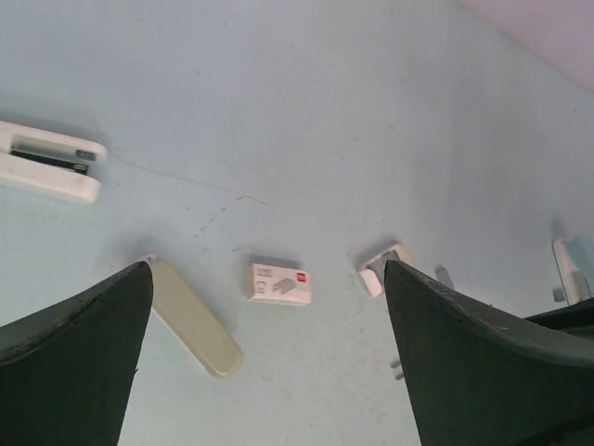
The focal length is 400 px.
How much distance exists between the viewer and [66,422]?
84mm

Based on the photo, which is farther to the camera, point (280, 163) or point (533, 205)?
point (533, 205)

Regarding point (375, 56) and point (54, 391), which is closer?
point (54, 391)

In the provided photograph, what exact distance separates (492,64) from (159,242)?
540mm

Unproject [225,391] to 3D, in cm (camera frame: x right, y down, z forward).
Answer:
(-5.9, 13.9, 32.5)

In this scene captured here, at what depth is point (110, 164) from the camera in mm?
319

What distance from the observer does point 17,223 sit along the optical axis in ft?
0.916

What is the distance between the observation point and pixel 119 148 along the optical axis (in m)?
0.325

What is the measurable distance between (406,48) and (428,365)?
0.491 meters

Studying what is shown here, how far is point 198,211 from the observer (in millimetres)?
345

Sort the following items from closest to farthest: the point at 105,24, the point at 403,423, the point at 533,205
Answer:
the point at 105,24
the point at 403,423
the point at 533,205

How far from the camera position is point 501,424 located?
0.077 metres

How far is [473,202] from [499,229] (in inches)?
2.07

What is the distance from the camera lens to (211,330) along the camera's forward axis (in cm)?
29.3

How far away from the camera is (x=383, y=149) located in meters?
0.461

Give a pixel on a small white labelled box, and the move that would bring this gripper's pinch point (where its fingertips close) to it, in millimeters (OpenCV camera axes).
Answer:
(280,282), offset (-4, 33, 196)

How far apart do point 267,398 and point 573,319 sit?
10.18 inches

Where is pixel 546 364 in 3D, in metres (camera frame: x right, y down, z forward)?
(0.039, 0.022, 0.065)

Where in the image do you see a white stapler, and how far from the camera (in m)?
[16,169], 0.262 m
